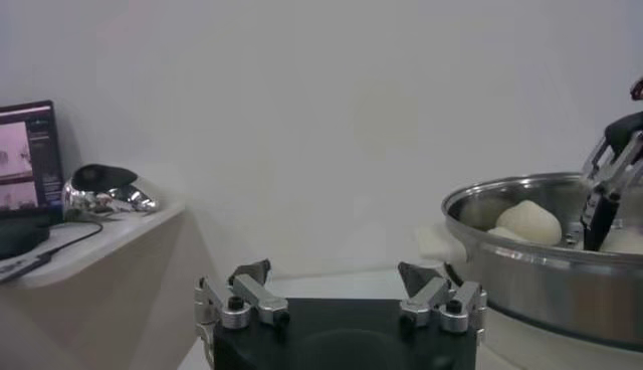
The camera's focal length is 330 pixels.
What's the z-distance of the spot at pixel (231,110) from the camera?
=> Approximately 67.5 cm.
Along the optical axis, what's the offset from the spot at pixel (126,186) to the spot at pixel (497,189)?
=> That's about -18.4 cm.
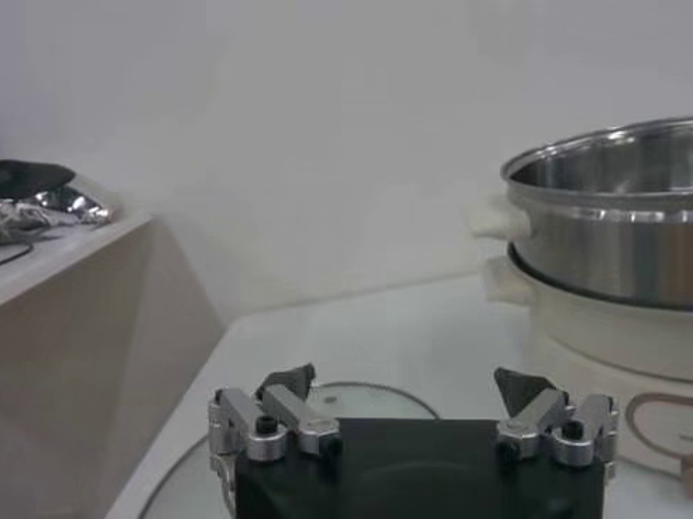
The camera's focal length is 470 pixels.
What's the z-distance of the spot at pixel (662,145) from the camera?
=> Approximately 43.6 cm.
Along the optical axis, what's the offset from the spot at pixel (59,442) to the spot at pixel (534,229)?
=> That's about -57.8 cm.
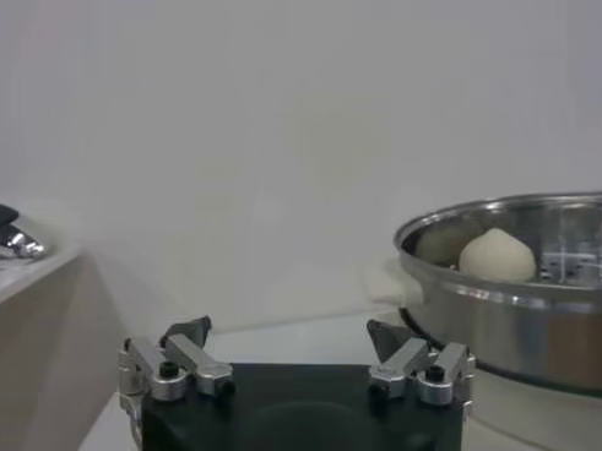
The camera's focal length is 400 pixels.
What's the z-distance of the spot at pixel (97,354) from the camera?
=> Approximately 72.4 cm.
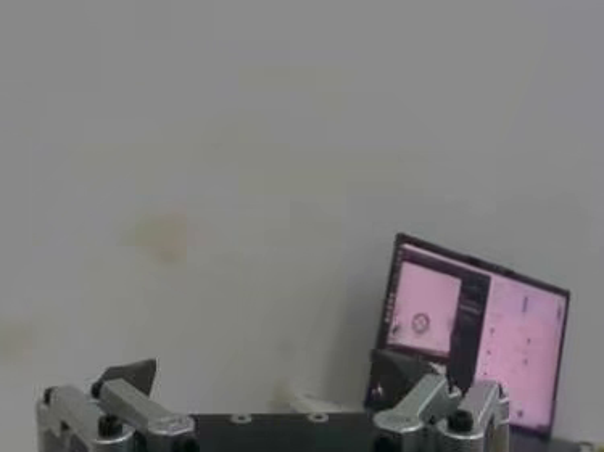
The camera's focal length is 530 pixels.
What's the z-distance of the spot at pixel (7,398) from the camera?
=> Approximately 62.7 cm.
